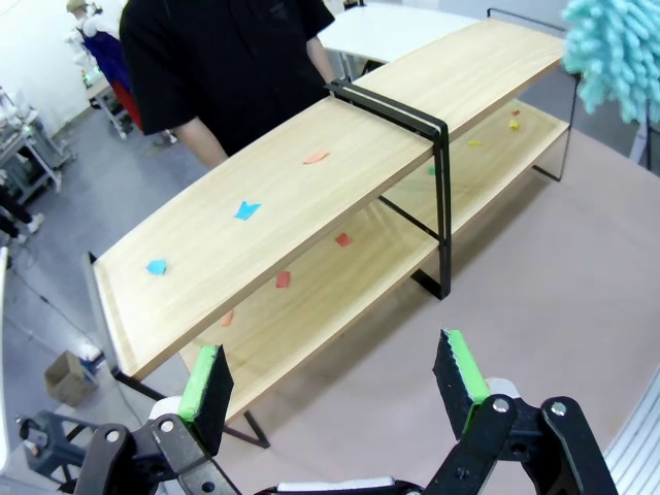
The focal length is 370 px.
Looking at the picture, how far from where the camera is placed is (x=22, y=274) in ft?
8.702

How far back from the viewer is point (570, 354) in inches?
20.36

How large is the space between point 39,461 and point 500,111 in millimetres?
1957

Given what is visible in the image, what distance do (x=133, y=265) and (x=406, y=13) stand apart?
5.803ft

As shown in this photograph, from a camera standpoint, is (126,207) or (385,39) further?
(126,207)

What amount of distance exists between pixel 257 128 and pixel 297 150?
0.399 meters

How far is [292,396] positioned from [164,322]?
33.9 cm

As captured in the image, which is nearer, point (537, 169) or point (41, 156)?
point (537, 169)

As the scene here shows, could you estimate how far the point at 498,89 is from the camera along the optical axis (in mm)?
422

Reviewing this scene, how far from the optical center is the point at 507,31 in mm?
529

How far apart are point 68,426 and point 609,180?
7.917 ft

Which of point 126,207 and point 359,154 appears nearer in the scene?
point 359,154

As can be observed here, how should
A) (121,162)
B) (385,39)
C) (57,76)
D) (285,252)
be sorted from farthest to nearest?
1. (57,76)
2. (121,162)
3. (385,39)
4. (285,252)

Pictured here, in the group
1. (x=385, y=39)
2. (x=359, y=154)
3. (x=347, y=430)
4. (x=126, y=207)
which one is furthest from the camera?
(x=126, y=207)

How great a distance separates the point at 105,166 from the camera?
3316 millimetres

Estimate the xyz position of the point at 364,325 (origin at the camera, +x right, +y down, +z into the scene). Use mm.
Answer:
(60, 128, 654)

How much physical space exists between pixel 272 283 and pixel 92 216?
303.3 centimetres

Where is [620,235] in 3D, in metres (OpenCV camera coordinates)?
(0.600, -0.037, 0.609)

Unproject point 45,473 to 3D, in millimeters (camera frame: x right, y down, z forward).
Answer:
(-1213, 939, 1039)

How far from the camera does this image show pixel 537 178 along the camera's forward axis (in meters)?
0.749

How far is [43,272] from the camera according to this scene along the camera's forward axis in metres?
2.538

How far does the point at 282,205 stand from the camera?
1.252 feet

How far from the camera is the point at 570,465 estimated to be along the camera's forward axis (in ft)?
0.217
